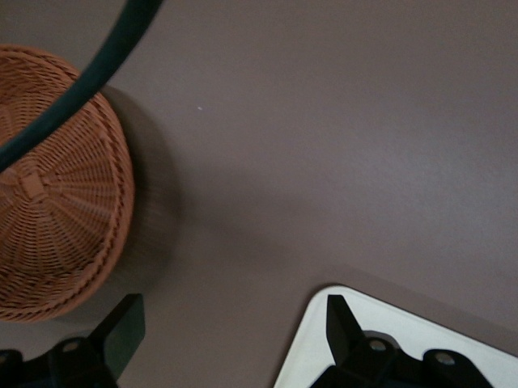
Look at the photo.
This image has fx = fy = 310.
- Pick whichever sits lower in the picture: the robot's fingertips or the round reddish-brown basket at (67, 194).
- The robot's fingertips are lower in the picture.
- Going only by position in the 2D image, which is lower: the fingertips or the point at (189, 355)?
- The point at (189, 355) is lower in the 2D image.
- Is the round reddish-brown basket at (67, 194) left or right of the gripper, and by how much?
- That's 20.8 centimeters to the left.
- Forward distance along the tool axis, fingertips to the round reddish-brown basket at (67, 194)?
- Around 20.1 centimeters forward.
